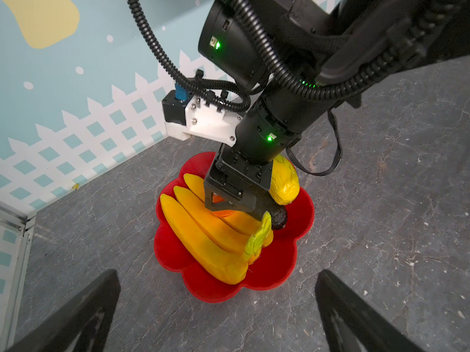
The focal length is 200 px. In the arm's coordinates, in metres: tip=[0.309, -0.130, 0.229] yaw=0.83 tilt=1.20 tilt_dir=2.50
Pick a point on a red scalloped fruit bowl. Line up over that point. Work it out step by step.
Red scalloped fruit bowl: pixel (265, 274)
Where the gripper would land: (256, 328)
Gap right in the image ≈ 0.023 m
Gap up in the image ≈ 0.048 m
Image right, in the arm's axes = (cos(yaw), sin(yaw)) = (cos(0.83), sin(0.83)) = (0.675, 0.738)
Image up, in the arm's axes = (-sin(yaw), cos(yaw)) = (-0.738, 0.675)
Move = gap right * image right + gap up * image up = 0.023 * (0.675, 0.738) + 0.048 * (-0.738, 0.675) = (-0.020, 0.049) m
Goal = tip + move = (0.309, -0.130) + (-0.020, 0.049) = (0.289, -0.081) m
Length of the move = sqrt((-0.020)^2 + 0.049^2) = 0.053 m
Lined up before the move (within 0.02 m)? 0.053 >= 0.02, so no
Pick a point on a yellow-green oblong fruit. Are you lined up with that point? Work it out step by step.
Yellow-green oblong fruit: pixel (284, 183)
Where the gripper would land: (256, 328)
Gap right in the image ≈ 0.067 m
Gap up in the image ≈ 0.146 m
Image right, in the arm's axes = (cos(yaw), sin(yaw)) = (cos(0.83), sin(0.83)) = (0.675, 0.738)
Image up, in the arm's axes = (-sin(yaw), cos(yaw)) = (-0.738, 0.675)
Move = gap right * image right + gap up * image up = 0.067 * (0.675, 0.738) + 0.146 * (-0.738, 0.675) = (-0.063, 0.148) m
Goal = tip + move = (0.309, -0.130) + (-0.063, 0.148) = (0.246, 0.018) m
Length of the move = sqrt((-0.063)^2 + 0.148^2) = 0.161 m
Lined up (within 0.02 m)? 0.161 >= 0.02, so no
